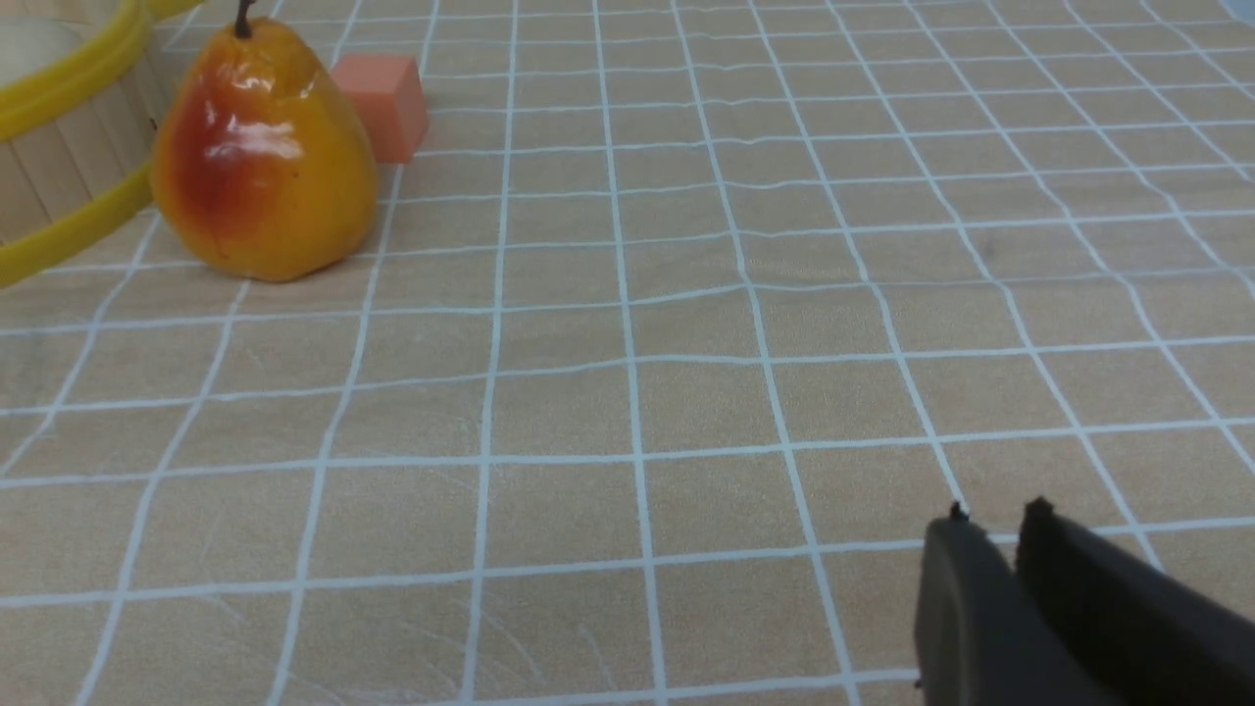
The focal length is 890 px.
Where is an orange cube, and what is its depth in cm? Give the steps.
Pixel: (382, 104)
Endpoints: (365, 54), (417, 148)
Size in the image = √((417 − 365)² + (148 − 54)²) = 107 px
Actual size ≈ 4.8 cm
Depth = focal length × actual size ÷ size in the image = 890 × 4.8 ÷ 107 = 39.9 cm
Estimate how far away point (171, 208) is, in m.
0.321
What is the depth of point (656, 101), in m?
0.463
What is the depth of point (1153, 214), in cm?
38.6
